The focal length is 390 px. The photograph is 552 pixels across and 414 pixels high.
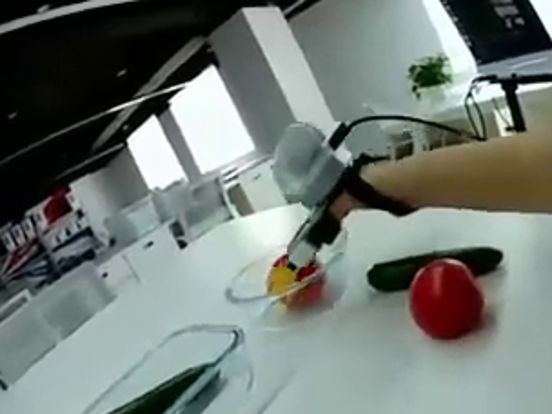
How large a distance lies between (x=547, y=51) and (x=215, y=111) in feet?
17.261

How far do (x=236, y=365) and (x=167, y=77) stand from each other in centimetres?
580.9

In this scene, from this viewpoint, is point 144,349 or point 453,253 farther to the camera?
point 144,349

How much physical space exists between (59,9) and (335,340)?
3038mm

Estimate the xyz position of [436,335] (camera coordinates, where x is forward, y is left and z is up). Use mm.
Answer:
(295, -138, -105)

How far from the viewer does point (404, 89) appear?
175.65 inches

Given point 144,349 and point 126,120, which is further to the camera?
point 126,120

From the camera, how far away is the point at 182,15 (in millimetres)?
3778

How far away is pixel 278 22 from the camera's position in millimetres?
4258

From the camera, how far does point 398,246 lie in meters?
0.531

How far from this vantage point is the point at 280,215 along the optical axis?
1091mm

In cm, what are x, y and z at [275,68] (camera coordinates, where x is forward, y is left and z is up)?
(411.8, 2.7, 156.7)

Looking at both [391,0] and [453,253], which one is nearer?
[453,253]

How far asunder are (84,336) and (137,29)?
12.016 feet

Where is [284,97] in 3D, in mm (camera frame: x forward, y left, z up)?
(4174, -78, 1233)

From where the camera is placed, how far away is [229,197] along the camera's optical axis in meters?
3.242

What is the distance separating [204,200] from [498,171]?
108.53 inches

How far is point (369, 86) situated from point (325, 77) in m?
0.637

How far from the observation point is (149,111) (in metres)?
6.203

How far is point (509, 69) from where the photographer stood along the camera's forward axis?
0.710 meters

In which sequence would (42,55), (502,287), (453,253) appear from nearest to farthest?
(502,287)
(453,253)
(42,55)

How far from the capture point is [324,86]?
510.6 cm

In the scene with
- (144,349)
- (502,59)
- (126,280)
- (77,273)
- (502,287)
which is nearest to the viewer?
(502,287)
